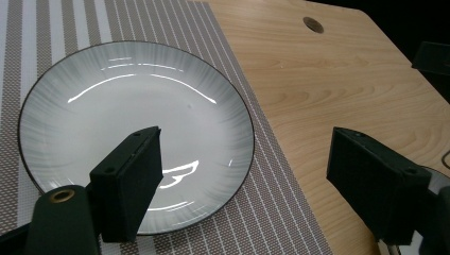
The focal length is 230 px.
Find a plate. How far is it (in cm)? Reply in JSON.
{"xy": [125, 87], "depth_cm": 22.6}
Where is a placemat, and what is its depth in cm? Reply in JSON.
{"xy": [264, 223], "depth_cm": 20.7}
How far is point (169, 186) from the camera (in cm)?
19.3
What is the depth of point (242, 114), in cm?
22.8
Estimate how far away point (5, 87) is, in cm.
18.9
